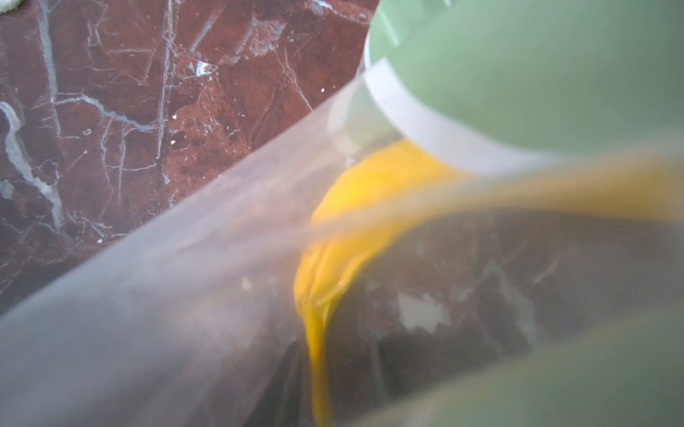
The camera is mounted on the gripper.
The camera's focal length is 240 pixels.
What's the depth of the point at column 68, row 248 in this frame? around 13.0 cm
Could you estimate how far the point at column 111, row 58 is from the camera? around 15.9 cm
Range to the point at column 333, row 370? around 9.7 cm
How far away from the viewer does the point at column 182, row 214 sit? around 12.5 cm
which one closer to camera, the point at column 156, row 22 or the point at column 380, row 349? the point at column 380, row 349
